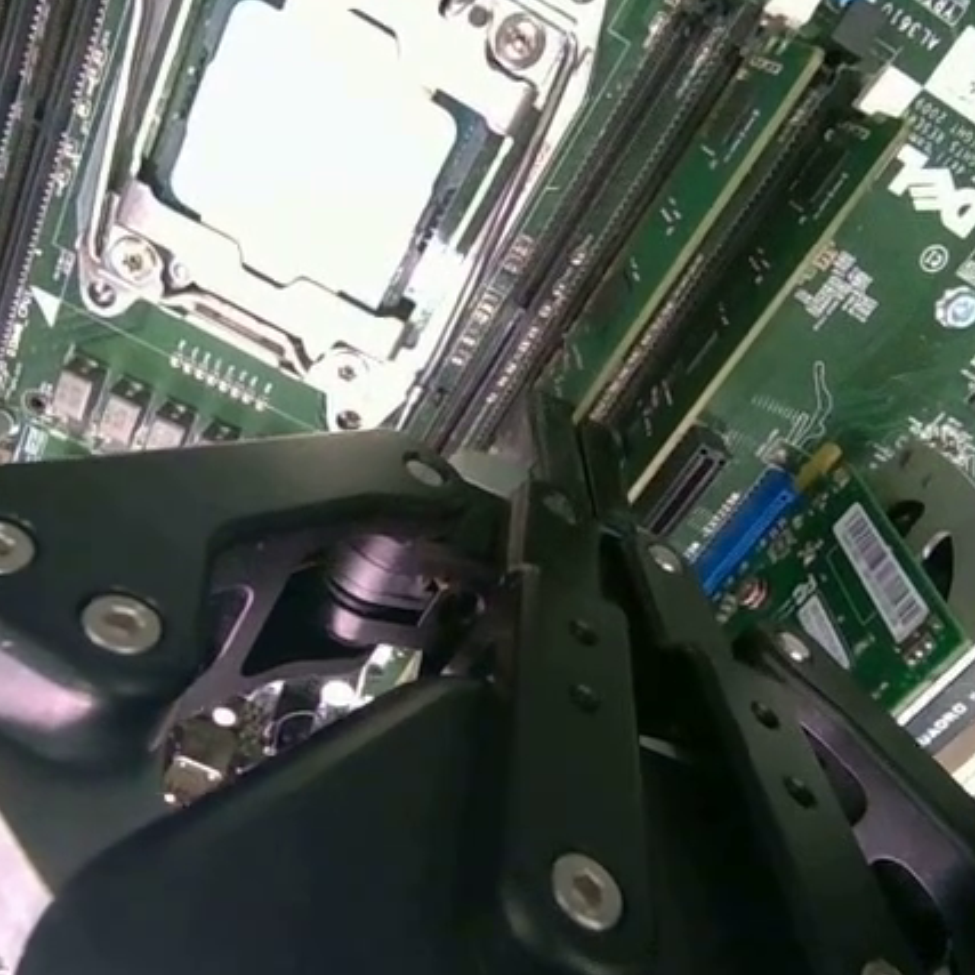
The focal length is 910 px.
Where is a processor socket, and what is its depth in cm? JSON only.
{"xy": [352, 117], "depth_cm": 15.8}
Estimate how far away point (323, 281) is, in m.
0.174
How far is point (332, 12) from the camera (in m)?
0.151
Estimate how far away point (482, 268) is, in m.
0.175
